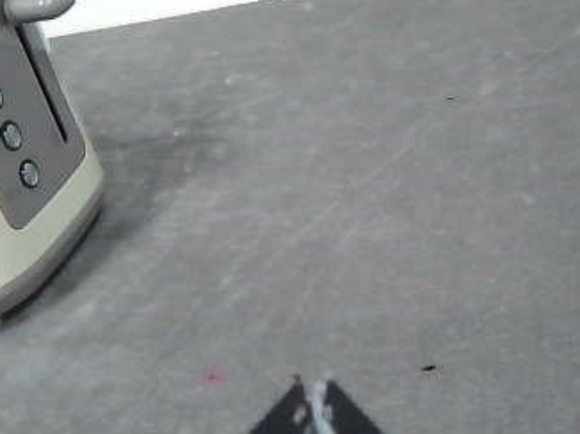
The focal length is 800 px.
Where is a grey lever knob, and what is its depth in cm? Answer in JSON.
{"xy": [38, 2], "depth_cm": 37.0}
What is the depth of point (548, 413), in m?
0.277
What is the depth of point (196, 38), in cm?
72.9
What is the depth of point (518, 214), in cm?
38.1
